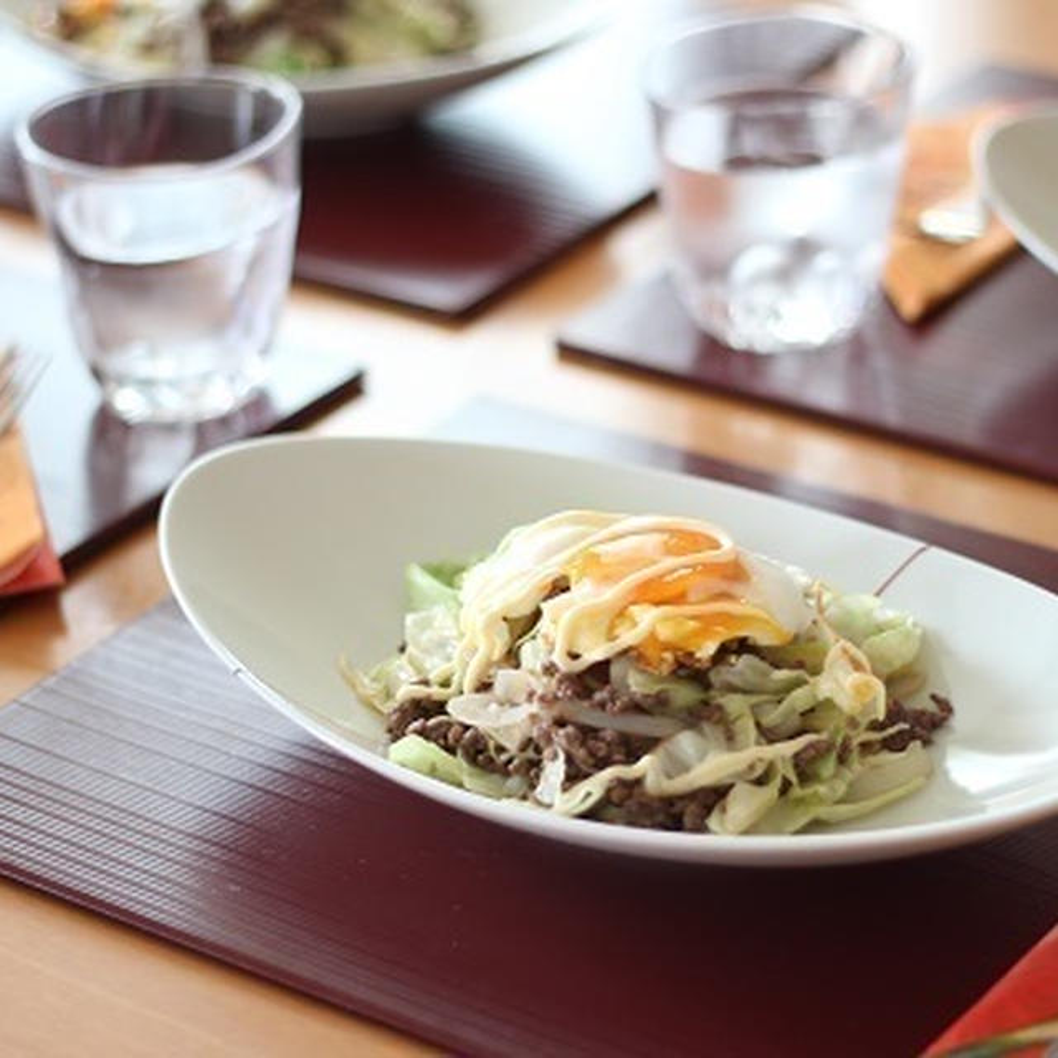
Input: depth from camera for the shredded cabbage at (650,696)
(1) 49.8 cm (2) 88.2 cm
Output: (2) 88.2 cm
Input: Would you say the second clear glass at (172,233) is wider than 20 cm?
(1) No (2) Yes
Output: (1) No
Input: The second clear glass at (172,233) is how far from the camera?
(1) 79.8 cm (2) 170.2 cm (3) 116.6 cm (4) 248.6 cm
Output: (3) 116.6 cm
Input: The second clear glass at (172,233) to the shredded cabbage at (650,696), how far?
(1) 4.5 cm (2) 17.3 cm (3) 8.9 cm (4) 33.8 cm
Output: (4) 33.8 cm
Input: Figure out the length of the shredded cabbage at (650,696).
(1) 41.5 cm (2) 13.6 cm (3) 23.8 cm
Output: (2) 13.6 cm
